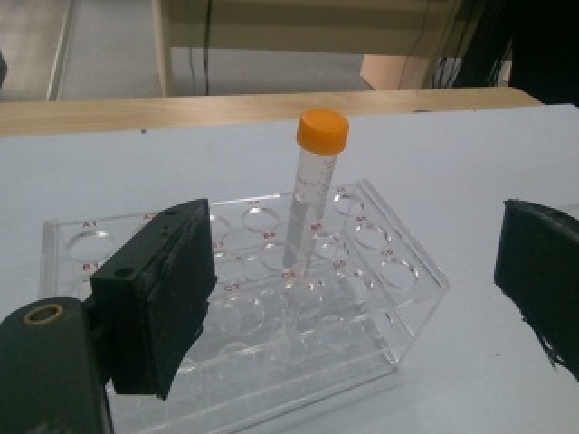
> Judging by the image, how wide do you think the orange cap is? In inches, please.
0.7
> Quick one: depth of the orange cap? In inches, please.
6.3
